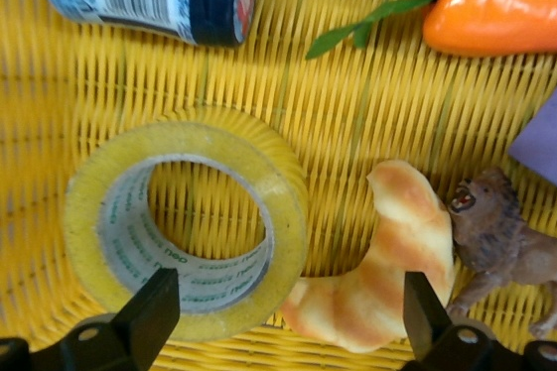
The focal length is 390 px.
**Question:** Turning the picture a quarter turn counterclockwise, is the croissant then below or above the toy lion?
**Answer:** below

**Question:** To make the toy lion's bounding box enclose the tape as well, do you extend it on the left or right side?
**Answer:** left

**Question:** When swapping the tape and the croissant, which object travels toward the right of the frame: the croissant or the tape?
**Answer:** the tape

